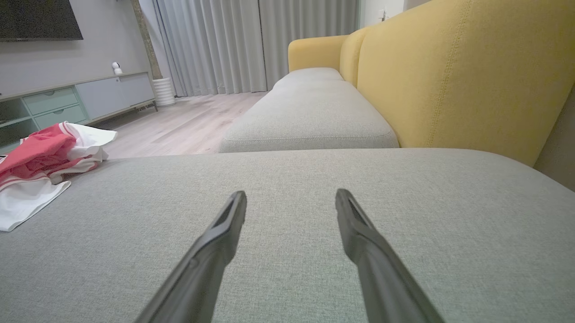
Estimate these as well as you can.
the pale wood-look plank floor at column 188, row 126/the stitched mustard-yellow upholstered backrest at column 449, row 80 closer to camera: The stitched mustard-yellow upholstered backrest.
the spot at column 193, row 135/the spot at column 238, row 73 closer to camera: The spot at column 193, row 135.
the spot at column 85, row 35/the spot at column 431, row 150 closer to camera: The spot at column 431, row 150.
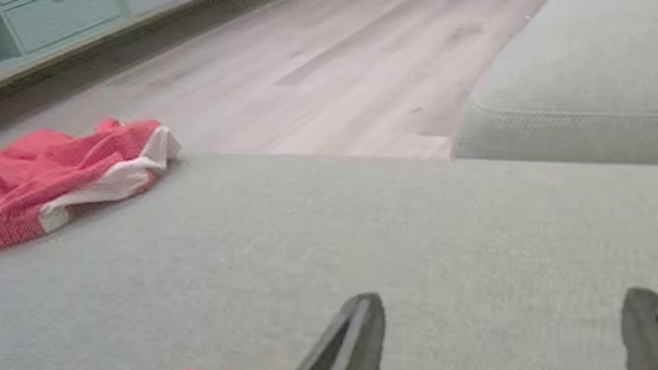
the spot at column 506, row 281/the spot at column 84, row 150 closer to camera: The spot at column 506, row 281.
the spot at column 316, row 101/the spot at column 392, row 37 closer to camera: The spot at column 316, row 101.
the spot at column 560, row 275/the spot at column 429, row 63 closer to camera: The spot at column 560, row 275.
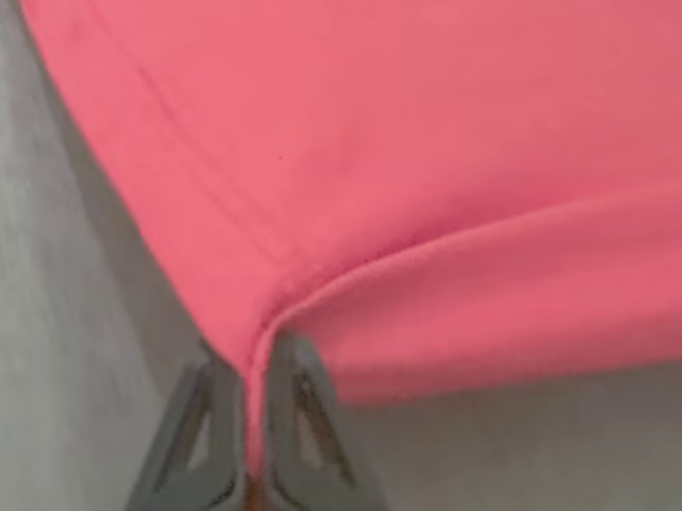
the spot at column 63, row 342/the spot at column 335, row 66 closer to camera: The spot at column 63, row 342.
